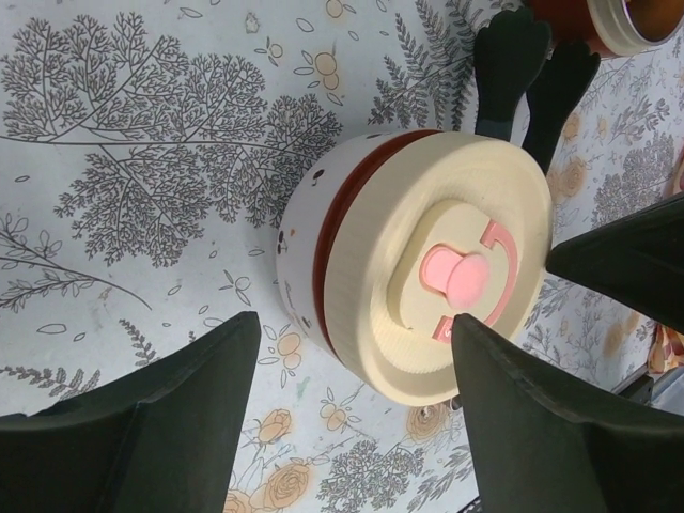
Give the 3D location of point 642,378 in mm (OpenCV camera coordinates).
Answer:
(348, 141, 509)

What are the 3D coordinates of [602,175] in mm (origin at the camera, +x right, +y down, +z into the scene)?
(213, -66, 365)

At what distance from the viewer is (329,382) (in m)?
0.248

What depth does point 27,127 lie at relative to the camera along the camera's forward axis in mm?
152

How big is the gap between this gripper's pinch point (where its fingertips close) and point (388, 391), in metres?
0.049

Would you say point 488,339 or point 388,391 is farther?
point 388,391

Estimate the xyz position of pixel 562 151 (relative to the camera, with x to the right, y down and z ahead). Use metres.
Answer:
(0.160, -0.076, 0.326)

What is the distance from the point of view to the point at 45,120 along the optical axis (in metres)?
0.154

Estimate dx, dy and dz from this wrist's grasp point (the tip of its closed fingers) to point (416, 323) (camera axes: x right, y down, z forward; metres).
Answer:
(0.025, 0.006, 0.030)

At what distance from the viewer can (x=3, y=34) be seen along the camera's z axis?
5.68 inches

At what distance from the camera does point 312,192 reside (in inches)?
7.40

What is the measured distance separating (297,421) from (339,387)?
0.094 feet

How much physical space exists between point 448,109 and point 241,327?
0.604ft

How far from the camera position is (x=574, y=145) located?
33.3cm

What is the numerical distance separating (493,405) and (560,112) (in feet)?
0.736

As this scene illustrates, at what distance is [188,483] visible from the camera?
0.294 ft

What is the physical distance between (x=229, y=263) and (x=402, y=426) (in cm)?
16.3

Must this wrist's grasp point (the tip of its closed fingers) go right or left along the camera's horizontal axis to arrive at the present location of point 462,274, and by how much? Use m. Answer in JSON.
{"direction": "right", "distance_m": 0.043}

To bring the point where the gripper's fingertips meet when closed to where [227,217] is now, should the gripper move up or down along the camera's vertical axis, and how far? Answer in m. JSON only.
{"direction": "up", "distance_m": 0.037}

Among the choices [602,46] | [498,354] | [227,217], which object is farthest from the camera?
[602,46]

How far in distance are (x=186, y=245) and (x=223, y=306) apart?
3.2 cm

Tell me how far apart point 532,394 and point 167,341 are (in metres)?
0.156

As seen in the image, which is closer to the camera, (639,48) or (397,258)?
(397,258)

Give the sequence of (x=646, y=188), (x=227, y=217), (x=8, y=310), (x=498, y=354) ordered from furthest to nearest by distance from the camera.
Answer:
(x=646, y=188), (x=227, y=217), (x=8, y=310), (x=498, y=354)

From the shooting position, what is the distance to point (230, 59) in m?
0.183

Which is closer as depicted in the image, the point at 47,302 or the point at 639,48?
the point at 47,302

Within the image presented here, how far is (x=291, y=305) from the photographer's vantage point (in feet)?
0.671
